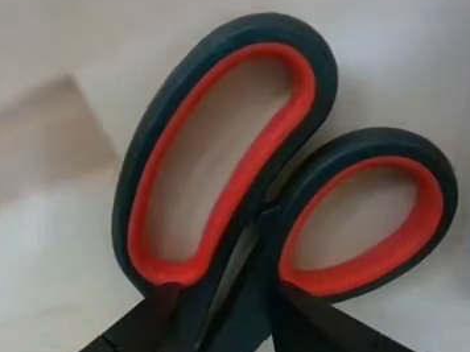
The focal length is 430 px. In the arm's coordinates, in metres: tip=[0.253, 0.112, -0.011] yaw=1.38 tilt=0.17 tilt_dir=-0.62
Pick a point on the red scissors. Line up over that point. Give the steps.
Red scissors: at (268, 34)
Going straight down, the gripper lands at: (230, 297)
Offset right in the picture ≈ 0.005 m
Offset up in the picture ≈ 0.062 m
Picture right, in the arm's axes = (cos(yaw), sin(yaw)) = (cos(1.38), sin(1.38)) = (0.190, 0.982)
Picture up, in the arm's axes = (-sin(yaw), cos(yaw)) = (-0.982, 0.190)
Move = offset right × picture right + offset up × picture up = 0.005 × (0.190, 0.982) + 0.062 × (-0.982, 0.190) = (-0.060, 0.017) m
Goal = tip + move = (0.253, 0.112) + (-0.060, 0.017) = (0.193, 0.129) m
Distance to move = √((-0.060)² + 0.017²) = 0.062 m
Lined up before moving (within 0.02 m)? 0.062 ≥ 0.02, so no
